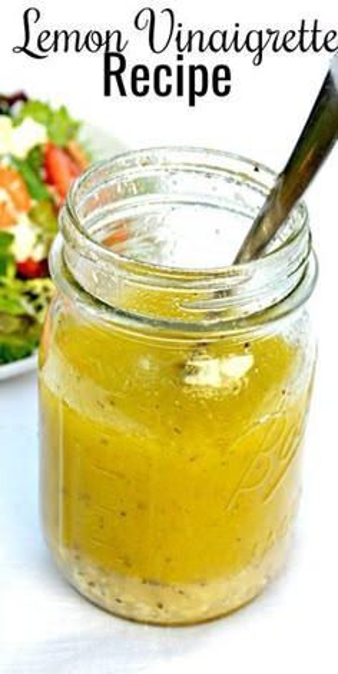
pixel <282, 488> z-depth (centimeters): 63
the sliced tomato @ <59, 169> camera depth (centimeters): 86
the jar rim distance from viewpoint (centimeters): 58
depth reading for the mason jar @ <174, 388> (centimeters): 60
